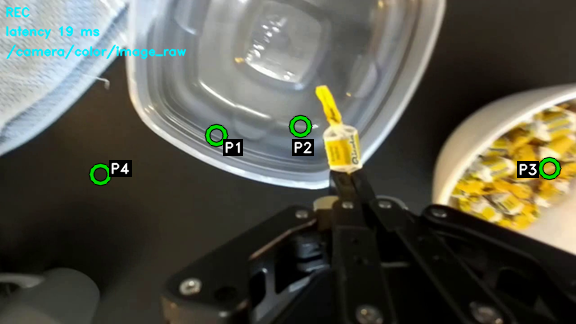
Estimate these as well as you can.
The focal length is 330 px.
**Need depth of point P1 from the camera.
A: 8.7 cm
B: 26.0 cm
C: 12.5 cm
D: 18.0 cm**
B

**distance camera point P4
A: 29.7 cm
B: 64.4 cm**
A

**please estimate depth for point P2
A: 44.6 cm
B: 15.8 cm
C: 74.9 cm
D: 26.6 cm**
D

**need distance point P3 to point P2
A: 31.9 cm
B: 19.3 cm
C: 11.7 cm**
B

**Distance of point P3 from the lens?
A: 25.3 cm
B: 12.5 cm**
A

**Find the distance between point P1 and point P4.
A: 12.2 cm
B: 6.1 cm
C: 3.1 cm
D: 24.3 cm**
A

